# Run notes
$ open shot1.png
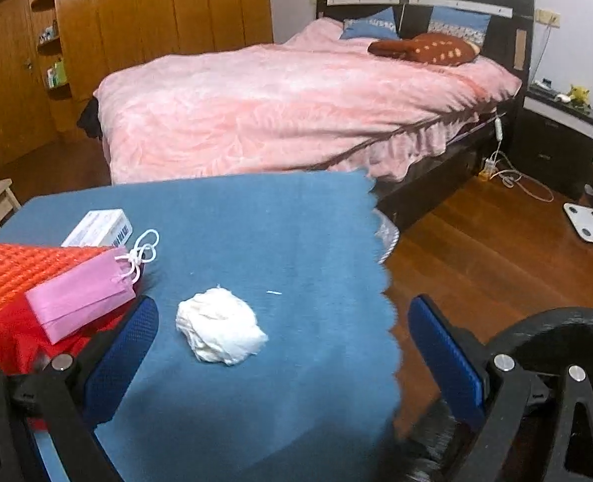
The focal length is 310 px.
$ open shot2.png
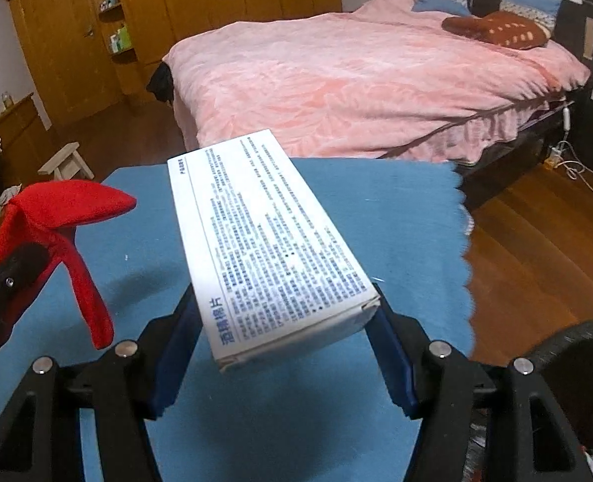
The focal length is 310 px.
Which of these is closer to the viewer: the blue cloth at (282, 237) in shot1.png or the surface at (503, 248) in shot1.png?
The blue cloth at (282, 237) in shot1.png
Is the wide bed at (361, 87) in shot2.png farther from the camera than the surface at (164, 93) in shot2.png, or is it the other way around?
The surface at (164, 93) in shot2.png
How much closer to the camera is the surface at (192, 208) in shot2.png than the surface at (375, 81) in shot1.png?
63.7 centimeters
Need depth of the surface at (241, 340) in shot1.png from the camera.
Approx. 18.1 centimeters
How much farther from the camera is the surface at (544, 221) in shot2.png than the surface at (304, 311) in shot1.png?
65.0 centimeters
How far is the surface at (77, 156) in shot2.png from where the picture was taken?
Approx. 144.7 centimeters
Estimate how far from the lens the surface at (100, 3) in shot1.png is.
Approx. 166.1 centimeters
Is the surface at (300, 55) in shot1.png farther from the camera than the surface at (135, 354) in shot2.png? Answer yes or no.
Yes
